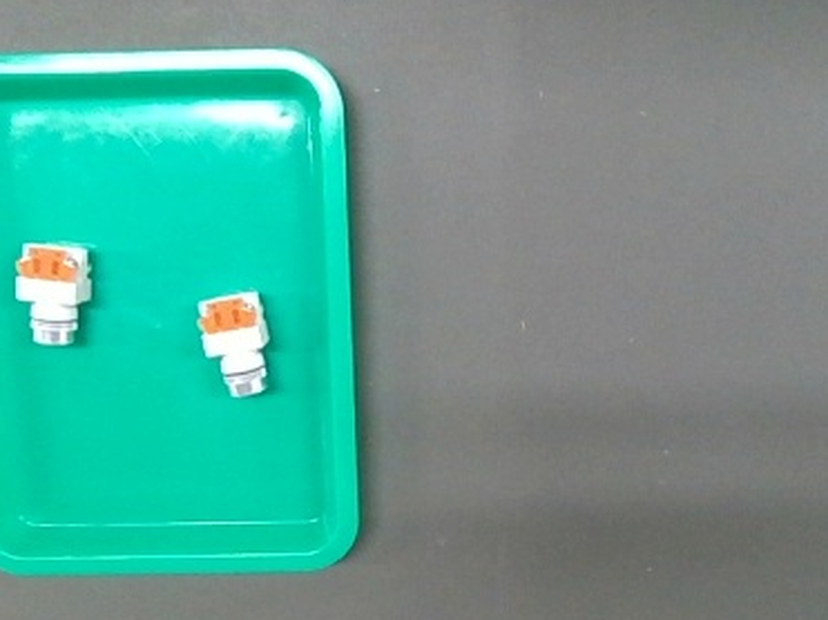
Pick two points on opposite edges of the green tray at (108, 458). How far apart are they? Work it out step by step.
Physical size ≈ 33.1 cm
Opposite edges: (123, 53), (141, 572)
Apparent size = √((141 - 123)² + (572 - 53)²) = 519 px
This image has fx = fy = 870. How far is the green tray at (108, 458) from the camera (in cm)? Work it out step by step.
Depth = focal length · physical size / apparent size = 870 · 33.1 / 519 = 55.5 cm
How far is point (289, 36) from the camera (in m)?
0.53
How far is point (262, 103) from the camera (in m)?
0.54
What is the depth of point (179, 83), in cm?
52.7
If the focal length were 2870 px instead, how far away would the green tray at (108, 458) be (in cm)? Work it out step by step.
Depth = focal length · physical size / apparent size = 2870 · 33.1 / 519 = 183.0 cm
